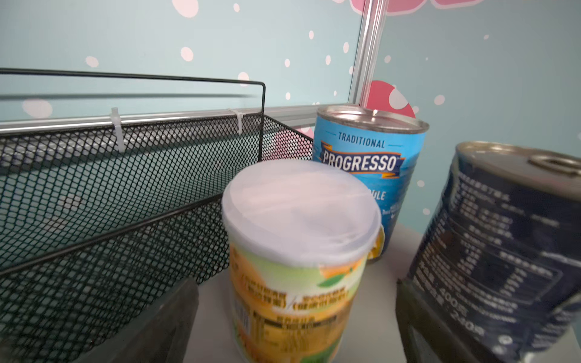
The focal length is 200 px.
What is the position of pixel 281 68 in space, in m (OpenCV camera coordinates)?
(-0.023, -0.180, 0.368)

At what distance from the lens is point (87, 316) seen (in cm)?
10.7

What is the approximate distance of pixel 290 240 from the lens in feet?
0.25

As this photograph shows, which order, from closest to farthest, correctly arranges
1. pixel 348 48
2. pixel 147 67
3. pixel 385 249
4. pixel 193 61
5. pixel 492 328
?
pixel 492 328, pixel 385 249, pixel 147 67, pixel 193 61, pixel 348 48

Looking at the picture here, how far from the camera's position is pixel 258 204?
8.8 cm

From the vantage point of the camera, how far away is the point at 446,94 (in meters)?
0.41

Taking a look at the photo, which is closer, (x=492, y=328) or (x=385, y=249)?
(x=492, y=328)

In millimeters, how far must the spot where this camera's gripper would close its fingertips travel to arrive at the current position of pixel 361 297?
81

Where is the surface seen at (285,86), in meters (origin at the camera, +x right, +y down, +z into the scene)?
(-0.017, -0.156, 0.386)

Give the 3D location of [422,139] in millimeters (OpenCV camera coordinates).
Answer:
(89, -23, 141)

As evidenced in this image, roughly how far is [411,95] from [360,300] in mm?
453

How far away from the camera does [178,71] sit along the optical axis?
26.3 cm

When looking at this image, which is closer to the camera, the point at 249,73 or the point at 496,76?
the point at 249,73

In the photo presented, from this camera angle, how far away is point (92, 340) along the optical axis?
116 millimetres

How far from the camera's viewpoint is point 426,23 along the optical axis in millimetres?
413

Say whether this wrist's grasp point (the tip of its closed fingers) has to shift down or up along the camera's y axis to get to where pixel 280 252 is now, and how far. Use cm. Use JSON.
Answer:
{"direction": "up", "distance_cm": 2.5}

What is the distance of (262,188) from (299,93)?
0.36 metres

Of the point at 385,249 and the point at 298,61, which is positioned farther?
the point at 298,61

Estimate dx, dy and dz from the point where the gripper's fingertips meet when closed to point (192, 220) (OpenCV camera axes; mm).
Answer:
(-66, -23, 39)

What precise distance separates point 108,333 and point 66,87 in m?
0.22

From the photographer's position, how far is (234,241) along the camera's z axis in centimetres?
8.3

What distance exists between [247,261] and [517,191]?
0.12 meters

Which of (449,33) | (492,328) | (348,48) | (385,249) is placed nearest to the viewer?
(492,328)

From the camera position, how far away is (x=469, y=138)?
40.0 cm

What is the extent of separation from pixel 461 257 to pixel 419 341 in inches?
2.20

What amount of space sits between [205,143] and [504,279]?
0.30 m

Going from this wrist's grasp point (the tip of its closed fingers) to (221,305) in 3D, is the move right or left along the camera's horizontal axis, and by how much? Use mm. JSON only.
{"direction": "left", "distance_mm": 47}
